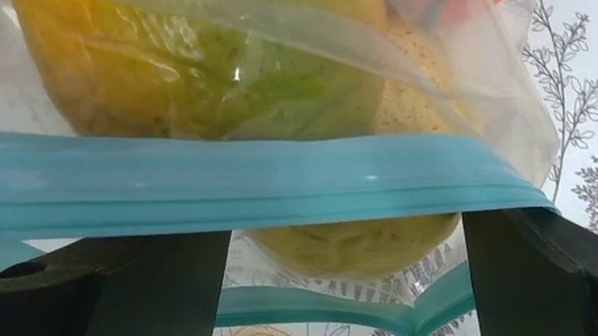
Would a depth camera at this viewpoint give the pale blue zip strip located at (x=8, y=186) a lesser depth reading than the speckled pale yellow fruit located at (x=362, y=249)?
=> yes
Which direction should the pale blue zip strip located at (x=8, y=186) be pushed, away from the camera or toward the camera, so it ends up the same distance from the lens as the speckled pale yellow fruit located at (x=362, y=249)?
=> away from the camera
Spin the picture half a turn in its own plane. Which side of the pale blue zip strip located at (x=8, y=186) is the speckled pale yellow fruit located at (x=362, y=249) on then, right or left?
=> left
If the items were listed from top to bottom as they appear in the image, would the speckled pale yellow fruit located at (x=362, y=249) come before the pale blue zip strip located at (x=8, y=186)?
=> no
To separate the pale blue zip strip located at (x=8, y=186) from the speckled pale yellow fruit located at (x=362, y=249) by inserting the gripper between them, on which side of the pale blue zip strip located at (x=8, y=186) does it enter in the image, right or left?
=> right
